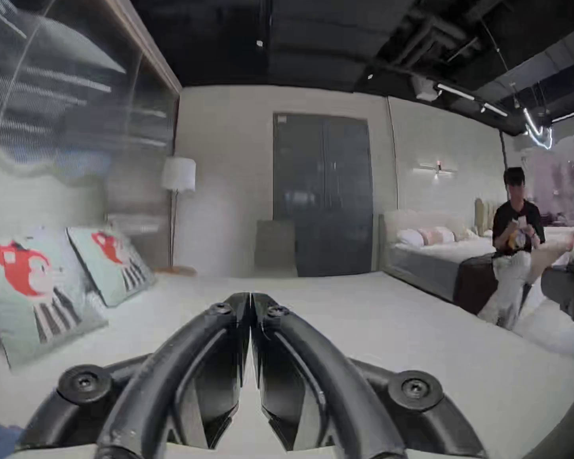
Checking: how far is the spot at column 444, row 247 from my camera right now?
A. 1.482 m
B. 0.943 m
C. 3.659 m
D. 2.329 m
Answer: D
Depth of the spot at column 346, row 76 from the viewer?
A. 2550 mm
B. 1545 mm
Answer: A
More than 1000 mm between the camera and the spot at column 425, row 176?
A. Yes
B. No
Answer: A
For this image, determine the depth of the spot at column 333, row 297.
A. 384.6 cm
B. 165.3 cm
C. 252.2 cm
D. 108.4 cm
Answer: D
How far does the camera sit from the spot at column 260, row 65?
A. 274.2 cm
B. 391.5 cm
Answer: A
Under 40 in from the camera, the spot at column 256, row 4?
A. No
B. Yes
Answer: A
